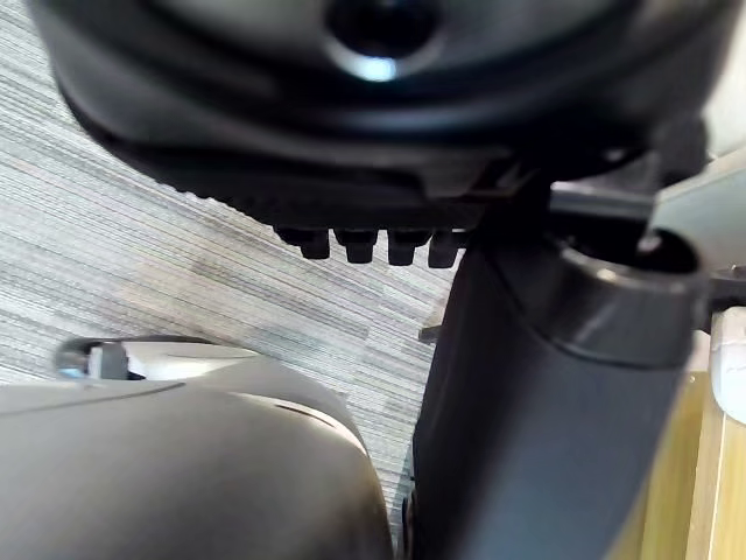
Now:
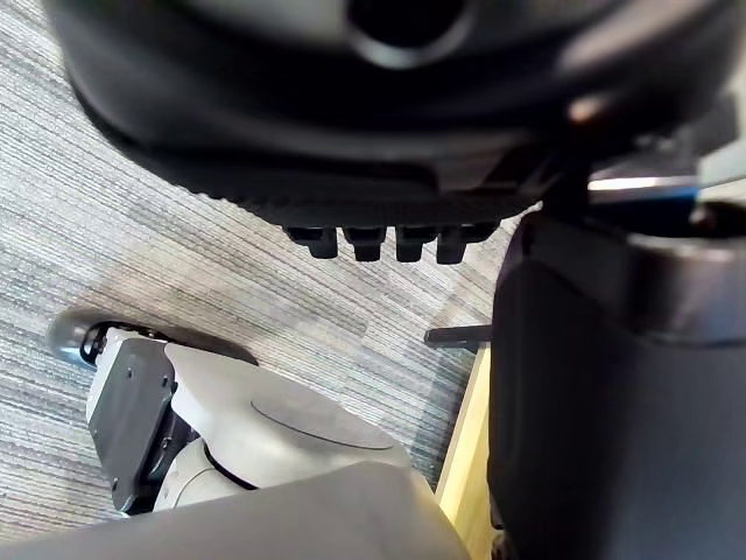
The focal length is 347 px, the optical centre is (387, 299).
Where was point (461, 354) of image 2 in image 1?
hidden
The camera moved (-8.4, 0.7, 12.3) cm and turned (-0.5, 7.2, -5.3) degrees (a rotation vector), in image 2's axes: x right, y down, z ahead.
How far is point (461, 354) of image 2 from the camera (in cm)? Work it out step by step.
Same point in image 1: hidden, so can't triangulate
Depth ≈ 53.9 cm
